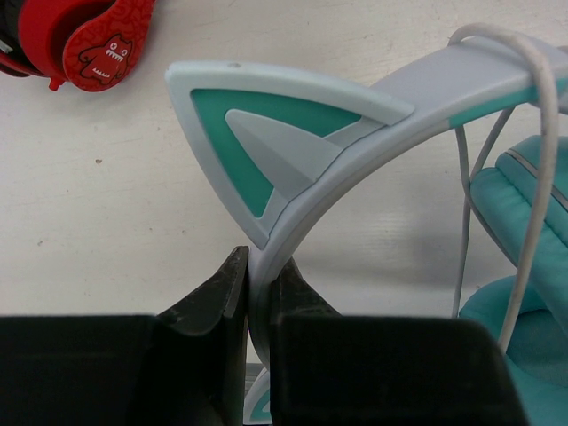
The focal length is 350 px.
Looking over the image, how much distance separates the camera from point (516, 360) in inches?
6.03

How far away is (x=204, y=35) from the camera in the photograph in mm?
276

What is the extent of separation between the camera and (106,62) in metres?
0.245

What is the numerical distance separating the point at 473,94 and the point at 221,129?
0.055 m

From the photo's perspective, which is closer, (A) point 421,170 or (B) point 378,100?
(B) point 378,100

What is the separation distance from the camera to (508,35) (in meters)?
0.075

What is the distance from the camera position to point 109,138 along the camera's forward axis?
0.316m

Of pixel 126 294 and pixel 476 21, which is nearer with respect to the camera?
pixel 476 21

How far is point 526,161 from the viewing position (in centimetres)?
10.6

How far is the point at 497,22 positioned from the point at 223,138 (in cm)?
24.3

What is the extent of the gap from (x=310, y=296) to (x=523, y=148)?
0.275 feet

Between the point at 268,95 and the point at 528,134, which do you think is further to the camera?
the point at 528,134

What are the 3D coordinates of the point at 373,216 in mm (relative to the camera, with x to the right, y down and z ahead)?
(76, 1, 276)

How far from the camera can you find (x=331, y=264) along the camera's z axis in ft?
0.961

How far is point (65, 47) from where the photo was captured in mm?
223

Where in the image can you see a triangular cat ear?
(266, 133)

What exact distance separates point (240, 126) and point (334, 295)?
24.2 centimetres

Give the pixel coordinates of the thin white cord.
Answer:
(543,115)

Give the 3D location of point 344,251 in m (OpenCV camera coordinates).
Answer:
(0.056, 0.029, 0.288)
